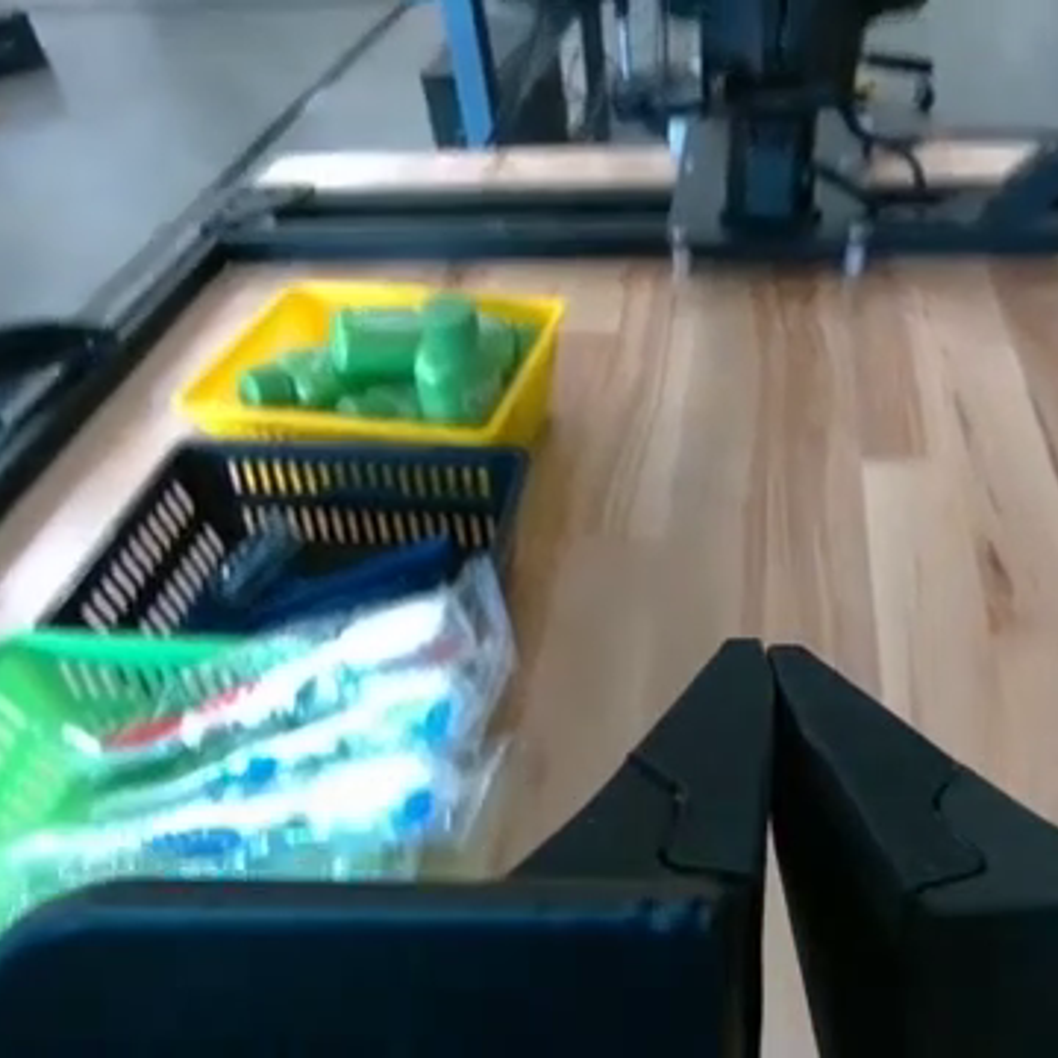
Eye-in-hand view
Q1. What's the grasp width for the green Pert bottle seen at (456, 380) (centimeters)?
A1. 3.0 centimeters.

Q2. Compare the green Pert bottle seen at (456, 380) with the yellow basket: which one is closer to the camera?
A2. The green Pert bottle.

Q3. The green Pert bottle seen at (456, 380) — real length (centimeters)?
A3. 5.3 centimeters.

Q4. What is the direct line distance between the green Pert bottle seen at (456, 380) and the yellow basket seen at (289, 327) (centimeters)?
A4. 14.7 centimeters.

